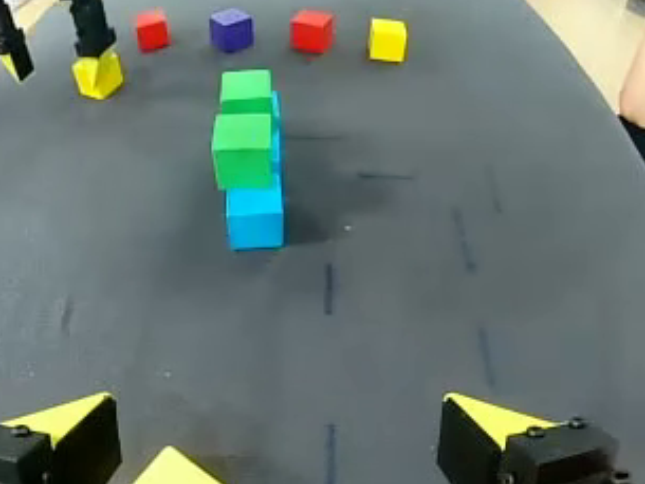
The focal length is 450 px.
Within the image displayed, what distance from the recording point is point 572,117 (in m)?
0.352

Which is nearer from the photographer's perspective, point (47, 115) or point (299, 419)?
point (299, 419)

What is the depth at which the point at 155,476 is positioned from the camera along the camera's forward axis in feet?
0.486

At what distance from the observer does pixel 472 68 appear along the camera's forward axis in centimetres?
38.8

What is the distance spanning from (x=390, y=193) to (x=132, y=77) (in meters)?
0.260

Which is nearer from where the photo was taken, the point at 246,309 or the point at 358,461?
the point at 358,461

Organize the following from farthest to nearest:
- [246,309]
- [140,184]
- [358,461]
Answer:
1. [140,184]
2. [246,309]
3. [358,461]

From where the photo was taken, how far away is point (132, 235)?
10.04 inches

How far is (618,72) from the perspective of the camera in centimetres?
183.9

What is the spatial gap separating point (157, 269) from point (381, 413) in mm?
144

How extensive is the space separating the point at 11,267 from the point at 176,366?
13.7 centimetres

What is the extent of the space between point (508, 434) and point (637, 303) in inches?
8.99

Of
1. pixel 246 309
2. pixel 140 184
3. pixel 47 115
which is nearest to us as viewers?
pixel 246 309

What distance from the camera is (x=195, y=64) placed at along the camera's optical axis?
37.6 centimetres

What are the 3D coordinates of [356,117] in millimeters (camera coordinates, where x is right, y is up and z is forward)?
(26, 94, 330)

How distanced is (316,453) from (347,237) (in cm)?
12.4

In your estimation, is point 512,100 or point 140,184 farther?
point 512,100

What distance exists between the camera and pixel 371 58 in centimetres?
38.8

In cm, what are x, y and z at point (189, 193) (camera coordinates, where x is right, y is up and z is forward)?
(-8.5, 3.1, 27.7)

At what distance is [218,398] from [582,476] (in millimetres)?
170

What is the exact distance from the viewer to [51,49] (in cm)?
41.0

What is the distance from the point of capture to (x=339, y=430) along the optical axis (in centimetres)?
19.3

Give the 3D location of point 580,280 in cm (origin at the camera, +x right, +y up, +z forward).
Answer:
(16.2, -2.3, 24.7)
